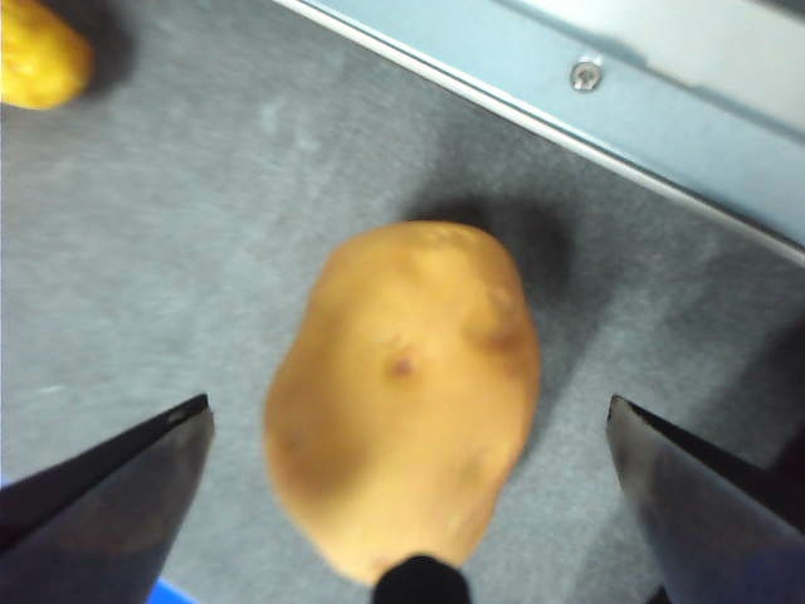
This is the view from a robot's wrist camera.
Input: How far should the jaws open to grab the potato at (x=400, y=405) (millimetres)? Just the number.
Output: 56
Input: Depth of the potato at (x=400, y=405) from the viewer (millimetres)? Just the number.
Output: 116
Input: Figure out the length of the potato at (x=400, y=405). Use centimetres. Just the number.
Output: 8
